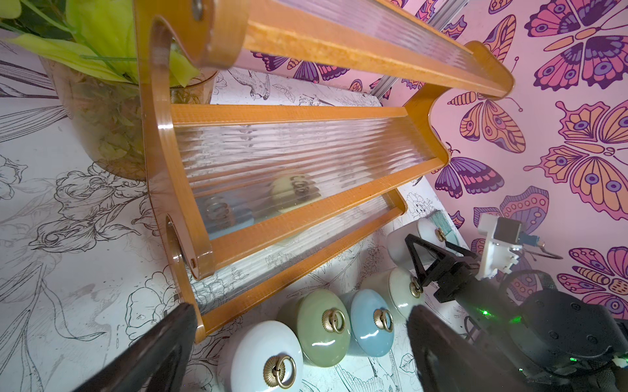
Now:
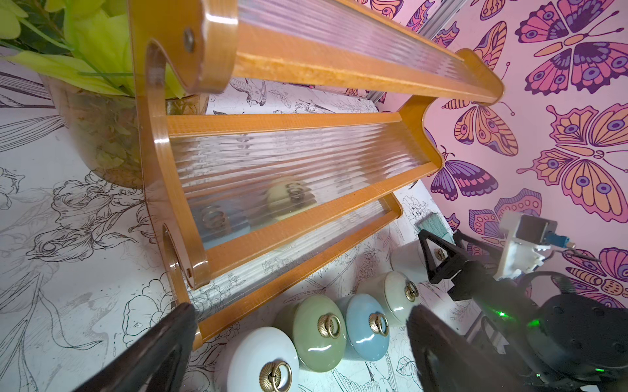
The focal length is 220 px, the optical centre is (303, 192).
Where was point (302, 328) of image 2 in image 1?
[306, 323]
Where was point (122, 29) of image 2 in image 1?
[125, 12]
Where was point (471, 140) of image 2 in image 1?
[477, 137]
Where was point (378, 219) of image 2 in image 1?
[382, 215]
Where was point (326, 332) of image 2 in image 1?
[330, 327]
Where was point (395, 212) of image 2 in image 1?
[399, 209]
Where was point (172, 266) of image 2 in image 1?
[175, 258]
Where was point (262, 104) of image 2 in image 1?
[266, 98]
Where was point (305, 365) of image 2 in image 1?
[310, 360]
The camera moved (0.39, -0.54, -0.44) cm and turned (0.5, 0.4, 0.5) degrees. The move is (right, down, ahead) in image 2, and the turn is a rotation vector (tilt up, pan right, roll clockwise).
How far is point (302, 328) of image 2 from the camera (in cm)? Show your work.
Same point in image 1: (306, 323)
Lens distortion: small, but non-square pixels can throw off triangulation
Depth: about 25.3 cm
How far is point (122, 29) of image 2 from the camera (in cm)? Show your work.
Same point in image 1: (125, 12)
Lens distortion: small, but non-square pixels can throw off triangulation
Depth: about 16.2 cm
